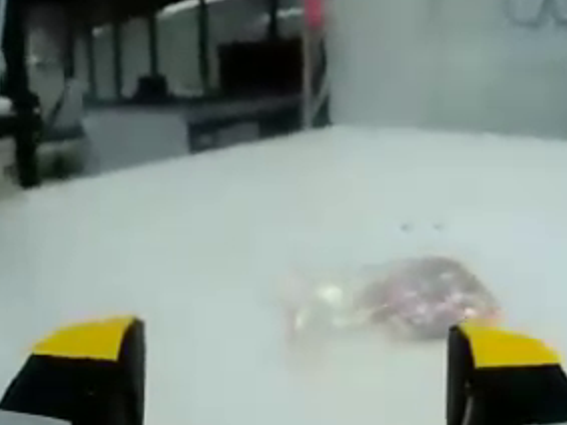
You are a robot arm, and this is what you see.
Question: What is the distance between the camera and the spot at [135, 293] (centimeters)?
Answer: Estimated at 29.4 cm.

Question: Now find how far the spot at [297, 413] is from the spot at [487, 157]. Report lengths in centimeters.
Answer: Straight line: 63.0 cm.

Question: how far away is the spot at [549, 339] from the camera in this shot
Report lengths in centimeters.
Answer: About 20.5 cm.

